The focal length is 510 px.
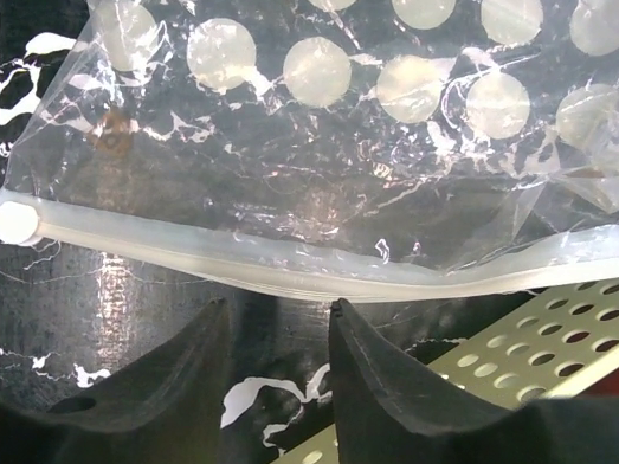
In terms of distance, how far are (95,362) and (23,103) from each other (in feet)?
0.37

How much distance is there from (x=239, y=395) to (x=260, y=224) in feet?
0.25

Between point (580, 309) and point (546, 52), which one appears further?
point (546, 52)

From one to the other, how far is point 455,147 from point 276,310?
10.7cm

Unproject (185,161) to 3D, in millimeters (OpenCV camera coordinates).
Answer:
(-53, -30, 216)

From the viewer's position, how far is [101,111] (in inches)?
8.28

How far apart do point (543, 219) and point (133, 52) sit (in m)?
0.19

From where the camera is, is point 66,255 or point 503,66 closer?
point 66,255

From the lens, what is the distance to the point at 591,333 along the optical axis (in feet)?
0.58

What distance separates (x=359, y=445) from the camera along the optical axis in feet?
0.29

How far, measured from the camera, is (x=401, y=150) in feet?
0.75

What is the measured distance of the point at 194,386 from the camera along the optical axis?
91 mm

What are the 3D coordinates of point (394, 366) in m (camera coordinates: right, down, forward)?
(0.015, 0.024, 0.094)

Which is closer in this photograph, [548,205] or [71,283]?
[71,283]

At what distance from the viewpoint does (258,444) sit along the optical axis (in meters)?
0.22

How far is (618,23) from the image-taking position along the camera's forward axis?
243 mm

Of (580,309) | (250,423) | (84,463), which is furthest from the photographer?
(250,423)

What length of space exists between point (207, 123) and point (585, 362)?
164mm

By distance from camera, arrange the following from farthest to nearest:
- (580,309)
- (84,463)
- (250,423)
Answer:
(250,423)
(580,309)
(84,463)

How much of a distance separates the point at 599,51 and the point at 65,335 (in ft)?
0.88

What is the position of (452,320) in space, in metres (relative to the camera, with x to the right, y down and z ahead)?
(0.064, 0.040, 0.234)

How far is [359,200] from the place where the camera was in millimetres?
227

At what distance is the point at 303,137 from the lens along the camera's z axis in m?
0.22
